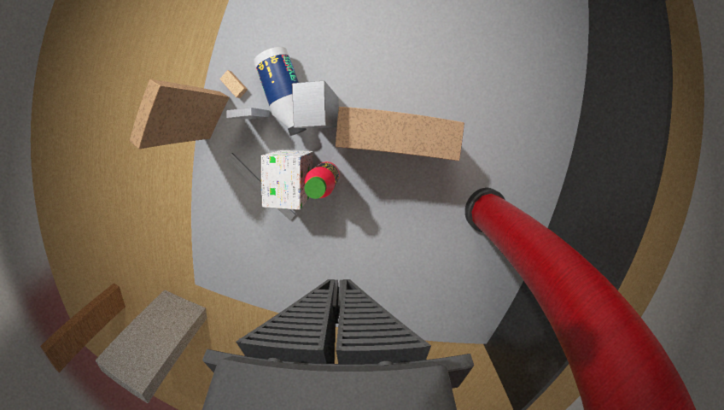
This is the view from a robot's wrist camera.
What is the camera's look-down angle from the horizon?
roughly 74 deg
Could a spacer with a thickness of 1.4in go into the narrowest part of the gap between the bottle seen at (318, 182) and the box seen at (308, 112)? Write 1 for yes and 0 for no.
1
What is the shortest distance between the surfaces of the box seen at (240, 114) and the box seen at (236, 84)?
roughly 1.3in
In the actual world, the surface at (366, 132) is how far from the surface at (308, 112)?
roughly 3.2in
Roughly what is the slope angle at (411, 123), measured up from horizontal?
roughly 0 deg
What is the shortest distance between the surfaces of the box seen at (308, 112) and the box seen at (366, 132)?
roughly 0.4in
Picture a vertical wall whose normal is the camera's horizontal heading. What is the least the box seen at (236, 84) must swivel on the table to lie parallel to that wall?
roughly 48 deg
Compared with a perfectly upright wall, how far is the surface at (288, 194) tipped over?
roughly 90 deg
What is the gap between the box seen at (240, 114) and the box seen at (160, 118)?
roughly 2.1in
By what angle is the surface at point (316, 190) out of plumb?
roughly 90 deg
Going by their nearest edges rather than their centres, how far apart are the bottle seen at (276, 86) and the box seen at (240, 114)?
roughly 0.5in
